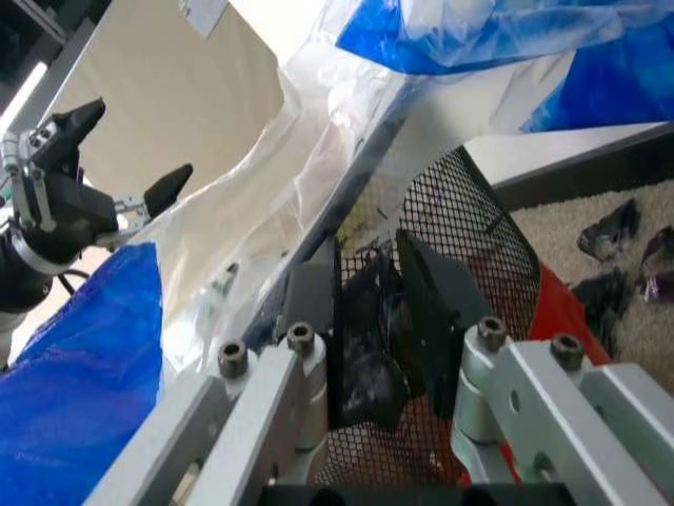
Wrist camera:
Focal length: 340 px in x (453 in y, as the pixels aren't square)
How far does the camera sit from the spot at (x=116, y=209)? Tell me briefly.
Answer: Roughly 348 mm from the viewpoint.
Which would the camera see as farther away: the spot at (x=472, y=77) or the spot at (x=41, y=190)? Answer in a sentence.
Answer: It would be the spot at (x=41, y=190).
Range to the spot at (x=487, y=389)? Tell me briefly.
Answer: Close to 86 mm.
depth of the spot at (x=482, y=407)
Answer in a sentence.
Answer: I'd say 88 mm.
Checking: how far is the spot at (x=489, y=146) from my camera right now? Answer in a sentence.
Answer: The depth is 534 mm.
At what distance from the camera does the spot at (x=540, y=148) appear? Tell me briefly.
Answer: Looks like 458 mm.
